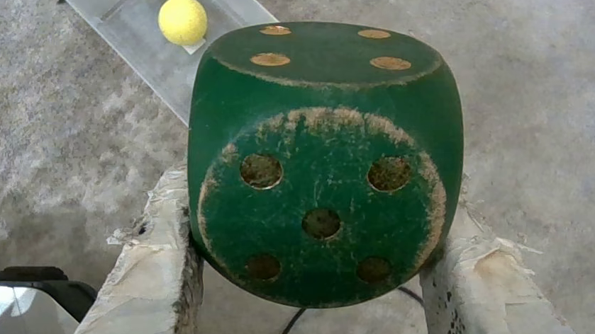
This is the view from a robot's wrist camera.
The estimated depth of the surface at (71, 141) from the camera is 0.646 meters.
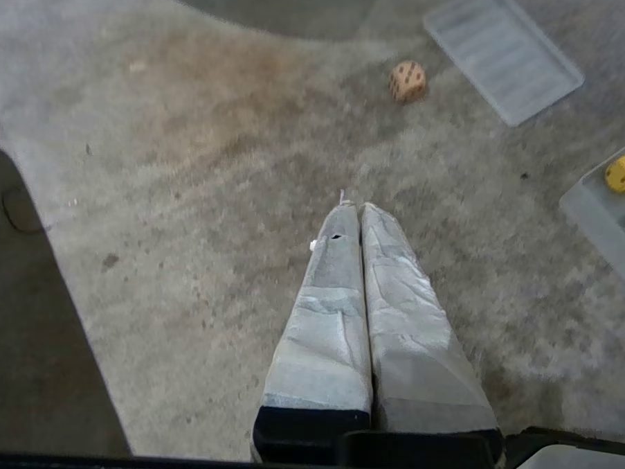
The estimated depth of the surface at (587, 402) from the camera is 0.651 meters.
